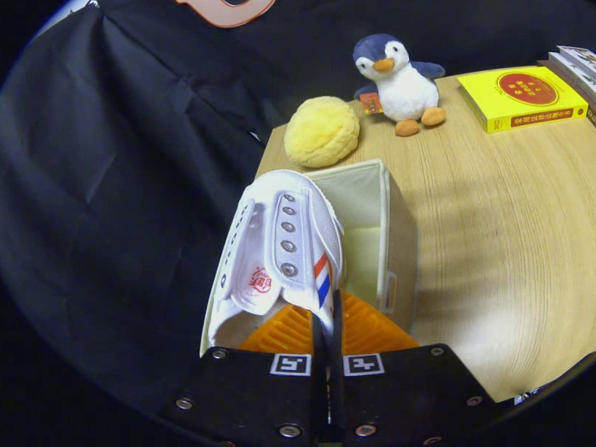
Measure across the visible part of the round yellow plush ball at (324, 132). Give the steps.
Physical size ≈ 14.2 cm
Endpoints: (285, 132), (358, 132)
Size in the image = 358 - 285 = 73 px
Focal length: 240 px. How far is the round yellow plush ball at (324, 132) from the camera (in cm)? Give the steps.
Depth = focal length * physical size / size in the image = 240 * 14.2 / 73 = 46.7 cm
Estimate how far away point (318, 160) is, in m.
0.46
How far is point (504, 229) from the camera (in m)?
0.26
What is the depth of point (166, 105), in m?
0.70
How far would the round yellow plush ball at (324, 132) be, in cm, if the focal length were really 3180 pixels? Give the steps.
Depth = focal length * physical size / size in the image = 3180 * 14.2 / 73 = 618.6 cm
